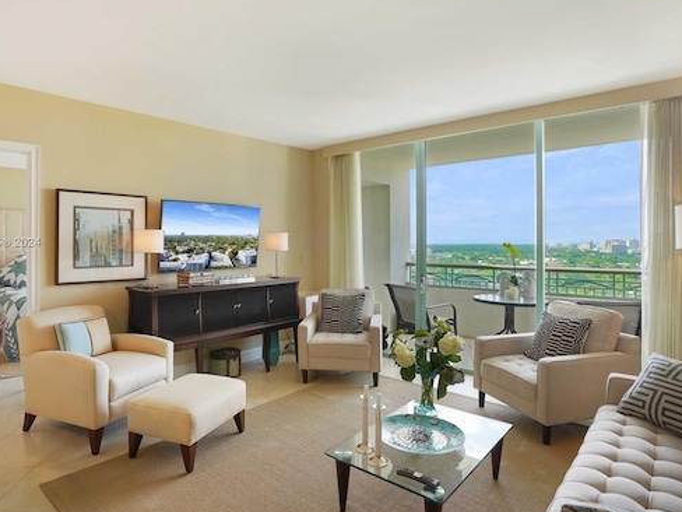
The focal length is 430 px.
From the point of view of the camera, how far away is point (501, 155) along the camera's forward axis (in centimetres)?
443

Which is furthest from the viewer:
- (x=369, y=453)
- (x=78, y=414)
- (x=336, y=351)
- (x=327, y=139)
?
(x=327, y=139)

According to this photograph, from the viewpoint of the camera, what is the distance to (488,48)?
9.00 feet

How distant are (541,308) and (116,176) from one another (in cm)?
412

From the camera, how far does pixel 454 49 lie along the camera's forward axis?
108 inches

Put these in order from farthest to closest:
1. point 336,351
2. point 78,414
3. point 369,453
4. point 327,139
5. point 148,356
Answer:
1. point 327,139
2. point 336,351
3. point 148,356
4. point 78,414
5. point 369,453

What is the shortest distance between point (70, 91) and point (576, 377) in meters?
4.36

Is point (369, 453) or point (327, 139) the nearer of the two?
point (369, 453)

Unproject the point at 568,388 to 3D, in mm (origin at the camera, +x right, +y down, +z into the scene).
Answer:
(1495, 872, 2981)

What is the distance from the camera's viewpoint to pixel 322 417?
3.29m

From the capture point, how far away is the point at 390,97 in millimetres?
3636

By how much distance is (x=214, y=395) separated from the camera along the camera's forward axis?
2694 mm

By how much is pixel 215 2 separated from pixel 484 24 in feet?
4.87

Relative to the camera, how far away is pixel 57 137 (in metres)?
3.37

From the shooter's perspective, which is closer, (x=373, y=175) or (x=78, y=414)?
(x=78, y=414)

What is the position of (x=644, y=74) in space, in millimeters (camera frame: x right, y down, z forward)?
(2221, -1335, 3275)

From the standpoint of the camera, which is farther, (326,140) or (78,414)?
(326,140)

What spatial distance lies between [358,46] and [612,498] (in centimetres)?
256

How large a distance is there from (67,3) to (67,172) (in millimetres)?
1776

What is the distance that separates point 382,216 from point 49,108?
3.64m

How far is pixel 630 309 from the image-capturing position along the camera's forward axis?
3.76m

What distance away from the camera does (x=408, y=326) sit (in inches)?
192

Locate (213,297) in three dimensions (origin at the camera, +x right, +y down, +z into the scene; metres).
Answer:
(-1.24, 0.40, 4.05)
